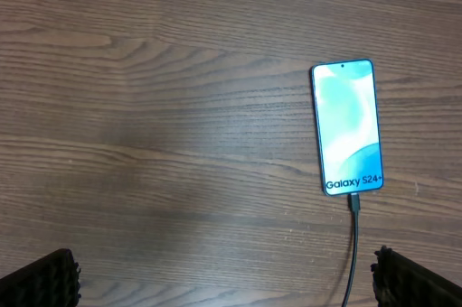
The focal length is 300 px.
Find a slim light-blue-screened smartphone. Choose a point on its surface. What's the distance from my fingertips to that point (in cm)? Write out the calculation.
Where the fingertips would meet: at (215, 267), depth ~ 9.5 cm
Slim light-blue-screened smartphone: at (343, 79), depth ~ 34.4 cm
Ahead = object depth - fingertip depth = 34.4 - 9.5 = 24.9 cm
Right of the fingertips ~ 14.7 cm
Down from the fingertips ~ -13.2 cm
Straight-line distance = sqrt(ahead**2 + right**2 + down**2) = sqrt(24.9**2 + 14.7**2 + (-13.2)**2) = 31.8 cm
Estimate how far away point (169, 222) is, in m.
0.35
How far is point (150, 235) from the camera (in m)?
0.35
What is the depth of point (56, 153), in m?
0.33
